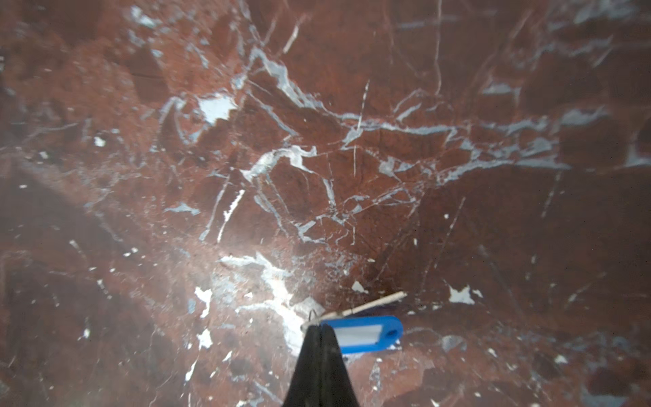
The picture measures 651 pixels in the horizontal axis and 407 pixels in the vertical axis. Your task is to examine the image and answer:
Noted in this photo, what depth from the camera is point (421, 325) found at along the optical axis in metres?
0.117

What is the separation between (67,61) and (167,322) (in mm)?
160

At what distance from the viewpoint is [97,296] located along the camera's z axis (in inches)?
5.69

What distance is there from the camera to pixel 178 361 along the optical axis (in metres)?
0.139

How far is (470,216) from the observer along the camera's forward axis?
0.364 ft

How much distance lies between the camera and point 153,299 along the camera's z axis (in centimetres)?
13.9

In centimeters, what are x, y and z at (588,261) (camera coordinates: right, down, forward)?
(12.5, 2.4, 10.5)

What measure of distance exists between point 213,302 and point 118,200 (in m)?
0.082

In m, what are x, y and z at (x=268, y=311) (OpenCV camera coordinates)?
(-0.027, 0.056, 0.128)

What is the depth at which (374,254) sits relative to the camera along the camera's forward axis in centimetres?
11.8

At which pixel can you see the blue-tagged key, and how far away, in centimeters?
[366, 332], 11.3 centimeters

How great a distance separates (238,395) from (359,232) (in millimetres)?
114

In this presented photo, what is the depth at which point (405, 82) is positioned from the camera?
112 millimetres

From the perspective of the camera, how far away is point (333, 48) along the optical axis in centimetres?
11.6

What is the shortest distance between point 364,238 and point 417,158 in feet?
0.151

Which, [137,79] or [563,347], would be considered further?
[137,79]

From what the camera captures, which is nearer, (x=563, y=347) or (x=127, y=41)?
(x=563, y=347)
